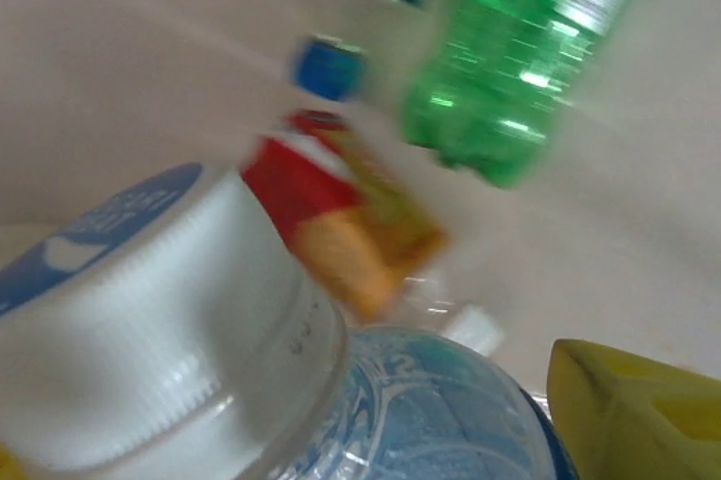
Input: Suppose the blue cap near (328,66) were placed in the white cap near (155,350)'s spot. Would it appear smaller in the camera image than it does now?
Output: no
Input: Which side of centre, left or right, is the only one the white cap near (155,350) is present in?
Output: left
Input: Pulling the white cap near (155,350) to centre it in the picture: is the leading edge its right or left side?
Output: right
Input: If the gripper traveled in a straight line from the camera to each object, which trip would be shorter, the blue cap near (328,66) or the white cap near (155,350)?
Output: the white cap
